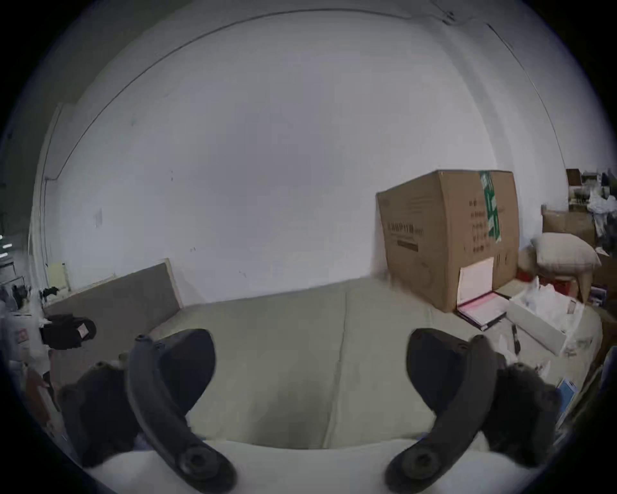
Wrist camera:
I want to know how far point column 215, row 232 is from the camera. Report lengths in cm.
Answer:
Maybe 110 centimeters.
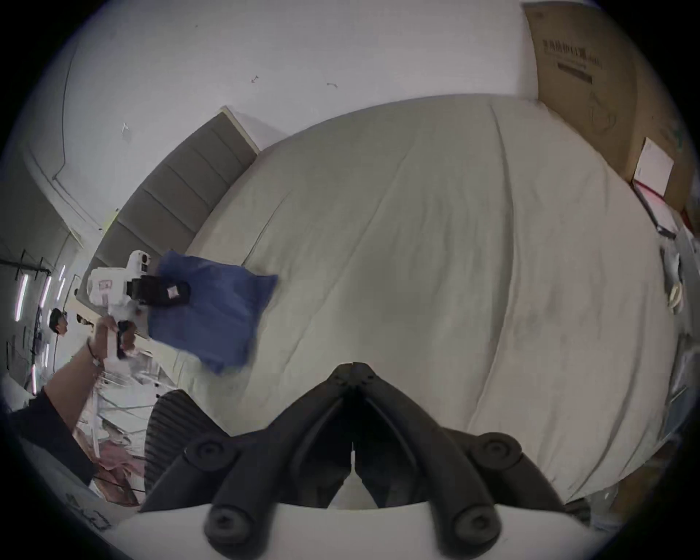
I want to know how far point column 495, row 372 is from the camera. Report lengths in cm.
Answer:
Maybe 17 centimeters.
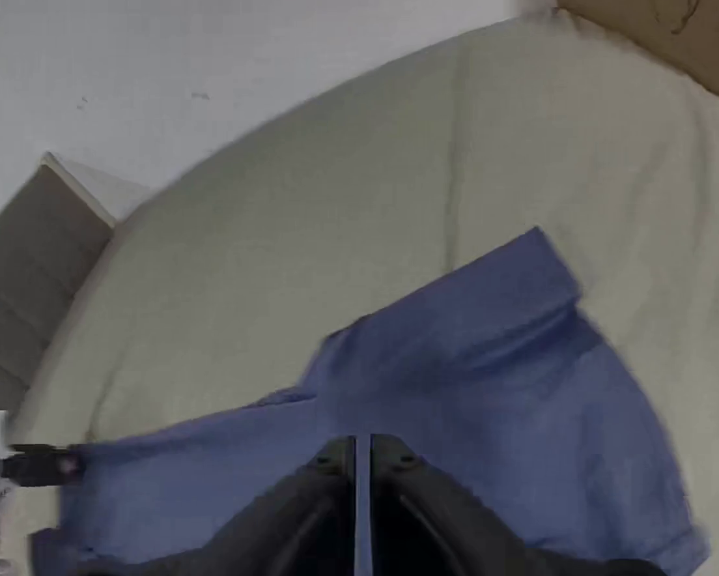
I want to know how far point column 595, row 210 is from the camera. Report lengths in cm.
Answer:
Maybe 28 centimeters.
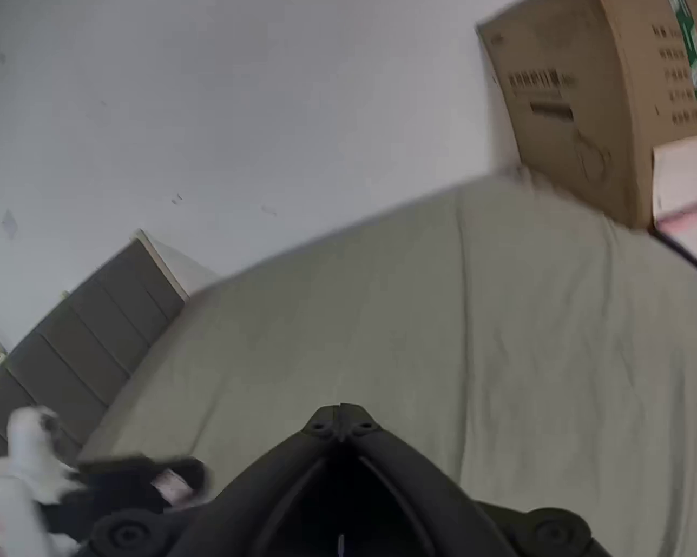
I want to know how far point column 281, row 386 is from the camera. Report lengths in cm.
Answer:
Maybe 54 centimeters.
